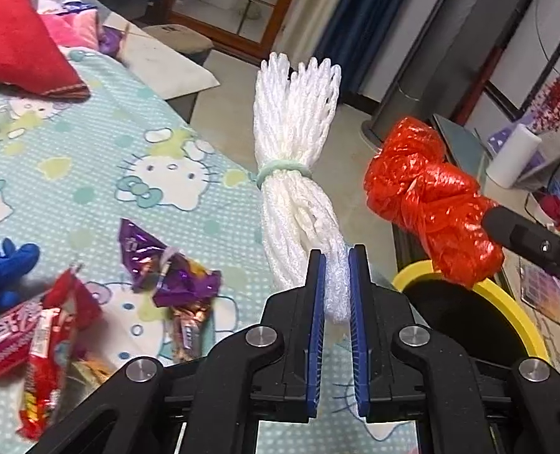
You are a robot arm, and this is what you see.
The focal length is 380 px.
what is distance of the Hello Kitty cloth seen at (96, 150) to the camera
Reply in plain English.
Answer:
The depth is 35.1 centimeters.
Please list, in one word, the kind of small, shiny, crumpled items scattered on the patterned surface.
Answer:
Wrappers
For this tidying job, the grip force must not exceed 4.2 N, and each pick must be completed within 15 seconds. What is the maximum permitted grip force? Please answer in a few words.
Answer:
4.2 N at most
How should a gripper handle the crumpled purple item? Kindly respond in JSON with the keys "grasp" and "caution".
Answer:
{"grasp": "Pinch a raised fold from above with light force.", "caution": "Avoid catching the fabric beneath it."}
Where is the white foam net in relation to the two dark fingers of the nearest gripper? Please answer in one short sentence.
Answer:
The white foam net is between the tips of the two dark fingers.
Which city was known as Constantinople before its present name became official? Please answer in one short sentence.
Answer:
The city formerly known as Constantinople is Istanbul.
